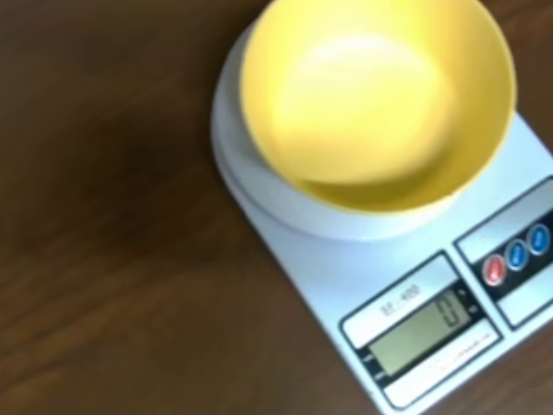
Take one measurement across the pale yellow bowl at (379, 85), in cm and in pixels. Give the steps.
Actual size ≈ 11.9 cm
Edge pixels: (241, 87), (515, 87)
Size in pixels = 515 − 241 = 274 px
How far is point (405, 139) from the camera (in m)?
0.285
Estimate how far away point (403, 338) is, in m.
0.286
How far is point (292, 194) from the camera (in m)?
0.254
